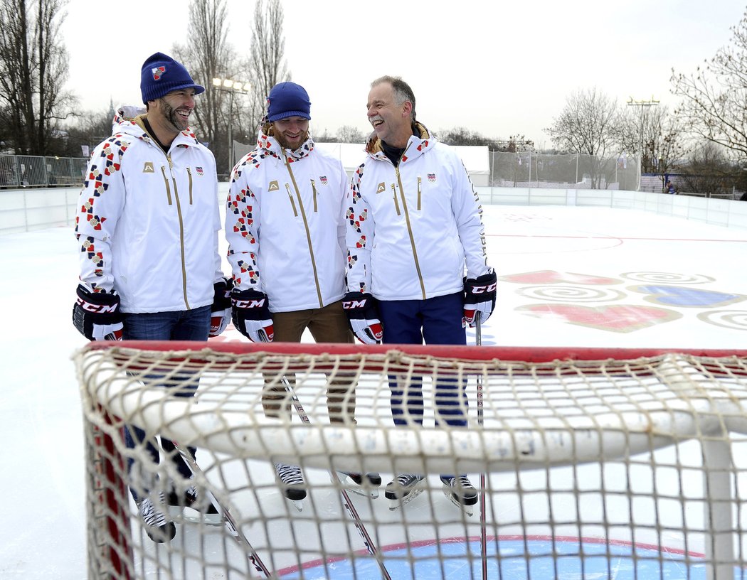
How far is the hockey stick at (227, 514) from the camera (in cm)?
150.5
